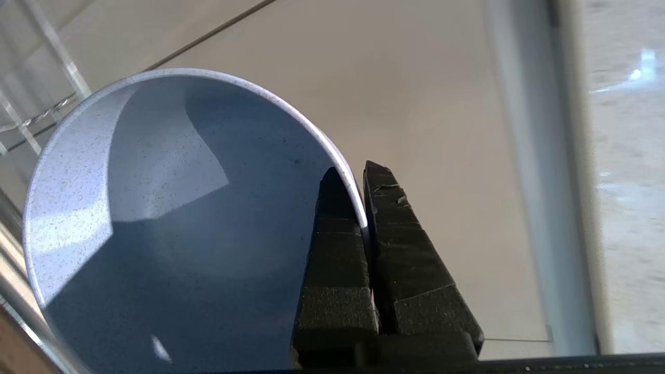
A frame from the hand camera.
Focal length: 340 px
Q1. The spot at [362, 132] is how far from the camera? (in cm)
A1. Maybe 25.1 centimeters.

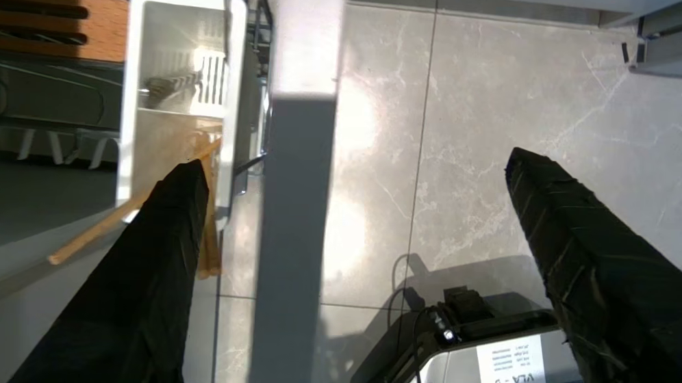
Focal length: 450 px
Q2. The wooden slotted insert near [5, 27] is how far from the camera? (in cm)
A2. Maybe 30.6 centimeters.

